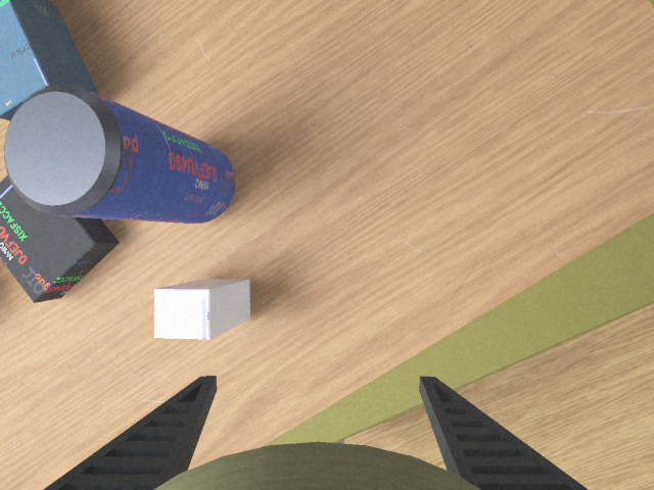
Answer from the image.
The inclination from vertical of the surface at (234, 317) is 0°.
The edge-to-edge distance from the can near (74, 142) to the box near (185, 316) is 1.4 inches.
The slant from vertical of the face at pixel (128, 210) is 0°.
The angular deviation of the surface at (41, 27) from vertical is 0°.
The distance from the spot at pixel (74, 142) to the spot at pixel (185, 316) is 4.2 inches.
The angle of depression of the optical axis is 80°.
